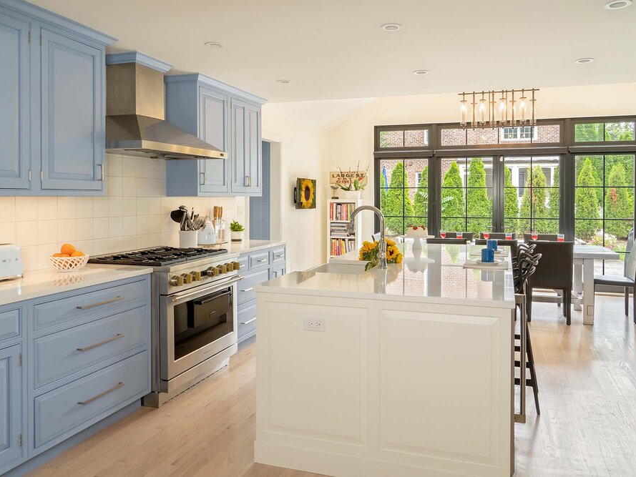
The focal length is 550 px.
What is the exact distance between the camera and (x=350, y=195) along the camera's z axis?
880 cm

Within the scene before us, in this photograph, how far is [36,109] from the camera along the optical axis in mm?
2950

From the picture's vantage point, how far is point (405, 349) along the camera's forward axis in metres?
2.53

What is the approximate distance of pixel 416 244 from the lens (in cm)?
452

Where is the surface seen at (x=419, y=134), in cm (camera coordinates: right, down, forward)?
(158, -163, 857)

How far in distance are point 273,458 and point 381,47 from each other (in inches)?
104

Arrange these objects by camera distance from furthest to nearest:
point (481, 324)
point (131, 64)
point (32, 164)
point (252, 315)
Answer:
point (252, 315) > point (131, 64) > point (32, 164) > point (481, 324)

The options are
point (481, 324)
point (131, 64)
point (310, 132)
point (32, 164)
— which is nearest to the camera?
point (481, 324)

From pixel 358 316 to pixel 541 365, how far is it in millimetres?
2468

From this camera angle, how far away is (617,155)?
300 inches

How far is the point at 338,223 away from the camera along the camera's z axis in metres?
8.72

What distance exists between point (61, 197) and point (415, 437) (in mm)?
2653

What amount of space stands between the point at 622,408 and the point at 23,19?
13.6ft

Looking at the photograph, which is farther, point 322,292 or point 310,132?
point 310,132

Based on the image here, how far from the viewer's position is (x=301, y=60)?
3.99 meters

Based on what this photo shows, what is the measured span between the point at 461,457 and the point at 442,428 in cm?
15

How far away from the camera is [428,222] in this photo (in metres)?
8.57

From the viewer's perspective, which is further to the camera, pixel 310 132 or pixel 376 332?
pixel 310 132

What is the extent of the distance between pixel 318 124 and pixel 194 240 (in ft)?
13.9

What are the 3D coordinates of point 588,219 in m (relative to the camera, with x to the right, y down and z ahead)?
(3.82, -0.26, 7.79)

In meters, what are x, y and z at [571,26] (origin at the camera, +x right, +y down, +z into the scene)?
(1.49, -1.25, 3.25)

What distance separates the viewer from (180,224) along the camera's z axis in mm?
4773

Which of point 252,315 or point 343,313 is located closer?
point 343,313
